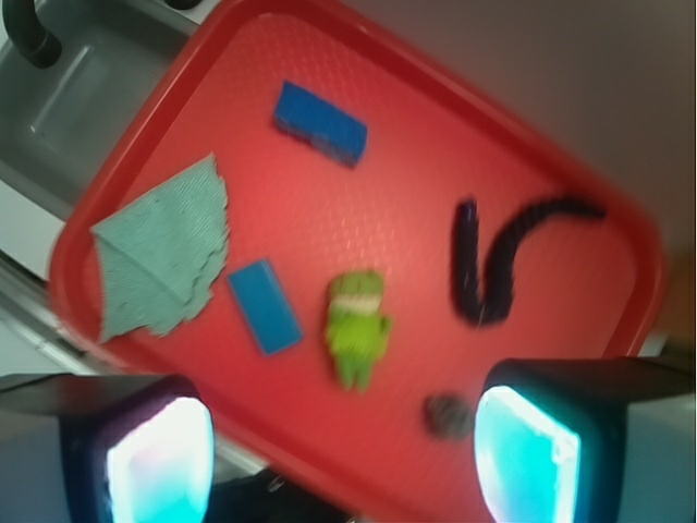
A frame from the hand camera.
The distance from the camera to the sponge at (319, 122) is 28 centimeters.
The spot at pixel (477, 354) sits 29 centimeters from the camera.
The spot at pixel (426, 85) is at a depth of 29 centimeters.
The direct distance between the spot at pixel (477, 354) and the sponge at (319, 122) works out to 23 centimeters.
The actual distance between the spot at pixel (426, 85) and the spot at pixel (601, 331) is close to 26 centimeters.
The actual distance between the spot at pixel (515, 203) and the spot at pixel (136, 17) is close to 37 centimeters.
